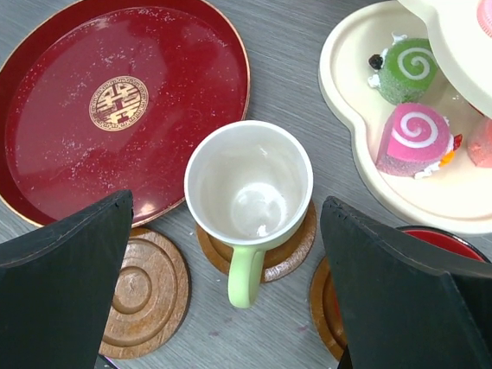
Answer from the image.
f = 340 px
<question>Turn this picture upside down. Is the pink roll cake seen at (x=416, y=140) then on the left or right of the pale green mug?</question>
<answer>left</answer>
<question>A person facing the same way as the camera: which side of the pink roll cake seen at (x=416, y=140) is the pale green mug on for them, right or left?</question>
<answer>left</answer>
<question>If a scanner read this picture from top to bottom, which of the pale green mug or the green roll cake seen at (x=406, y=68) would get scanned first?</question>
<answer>the green roll cake</answer>
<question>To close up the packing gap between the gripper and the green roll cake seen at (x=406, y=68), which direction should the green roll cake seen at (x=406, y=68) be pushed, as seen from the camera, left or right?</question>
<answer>left</answer>
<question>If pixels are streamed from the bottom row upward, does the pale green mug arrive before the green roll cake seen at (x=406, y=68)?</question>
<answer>yes</answer>
